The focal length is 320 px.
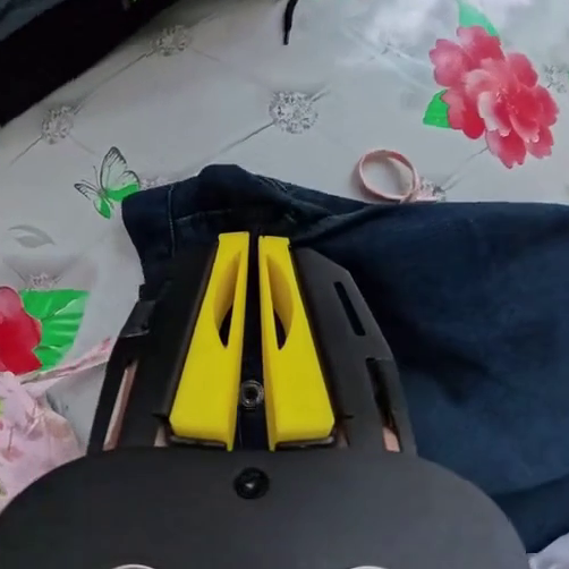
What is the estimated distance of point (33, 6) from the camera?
169mm

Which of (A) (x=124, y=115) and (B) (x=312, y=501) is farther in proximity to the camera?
(A) (x=124, y=115)

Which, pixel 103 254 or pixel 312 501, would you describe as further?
pixel 103 254

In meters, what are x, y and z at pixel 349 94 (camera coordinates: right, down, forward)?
(0.065, -0.177, 0.264)

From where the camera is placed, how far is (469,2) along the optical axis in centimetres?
26.5

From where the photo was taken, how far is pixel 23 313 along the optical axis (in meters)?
0.252

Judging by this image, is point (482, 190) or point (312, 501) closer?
point (312, 501)

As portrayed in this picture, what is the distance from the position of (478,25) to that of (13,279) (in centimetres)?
61.2

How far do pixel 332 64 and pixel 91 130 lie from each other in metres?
0.249

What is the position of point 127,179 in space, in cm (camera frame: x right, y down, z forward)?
(-14.2, -9.2, 25.4)

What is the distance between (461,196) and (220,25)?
0.983 ft

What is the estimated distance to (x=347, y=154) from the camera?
0.267 metres

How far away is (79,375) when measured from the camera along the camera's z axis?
0.857ft

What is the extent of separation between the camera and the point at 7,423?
0.194 m

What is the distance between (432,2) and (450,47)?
0.231 ft

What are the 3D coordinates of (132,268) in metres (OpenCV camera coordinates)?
(-0.133, -0.012, 0.259)

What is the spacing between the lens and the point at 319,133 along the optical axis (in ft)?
0.867

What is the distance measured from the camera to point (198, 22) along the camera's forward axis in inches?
9.75

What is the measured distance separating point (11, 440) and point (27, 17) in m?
0.408

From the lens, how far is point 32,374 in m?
0.254

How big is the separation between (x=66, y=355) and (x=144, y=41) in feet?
1.078
